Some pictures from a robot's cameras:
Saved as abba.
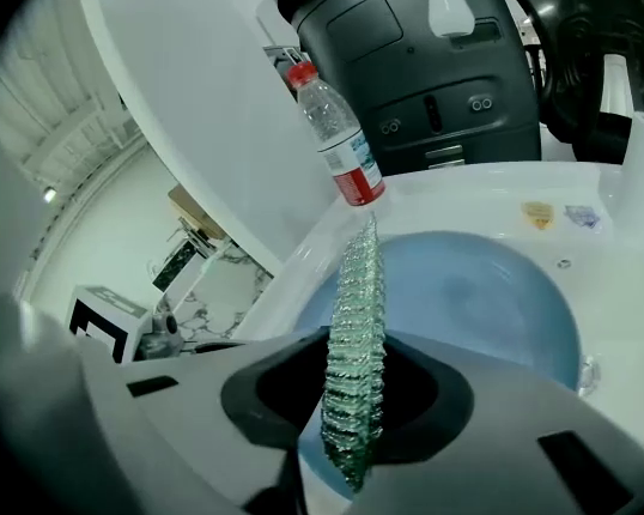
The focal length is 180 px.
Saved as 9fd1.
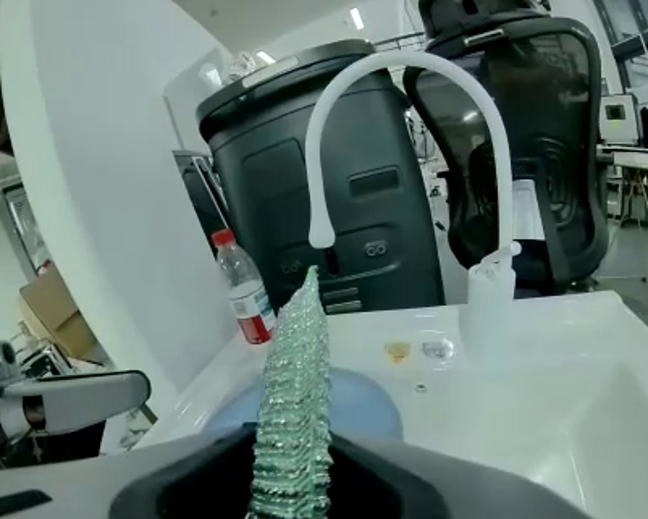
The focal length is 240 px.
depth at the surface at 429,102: 25.6 inches.
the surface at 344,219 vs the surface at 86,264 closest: The surface at 86,264.
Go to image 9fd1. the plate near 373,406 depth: 10.1 inches.
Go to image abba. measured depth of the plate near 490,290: 4.8 inches.
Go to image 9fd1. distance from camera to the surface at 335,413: 10.9 inches.
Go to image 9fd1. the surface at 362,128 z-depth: 22.0 inches.
